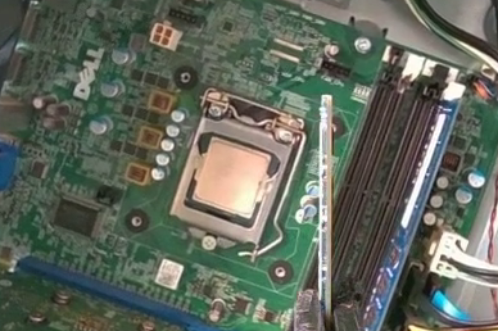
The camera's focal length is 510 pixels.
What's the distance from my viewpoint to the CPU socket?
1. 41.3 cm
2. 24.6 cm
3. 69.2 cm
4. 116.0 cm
2

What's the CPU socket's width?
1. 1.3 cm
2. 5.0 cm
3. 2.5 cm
2

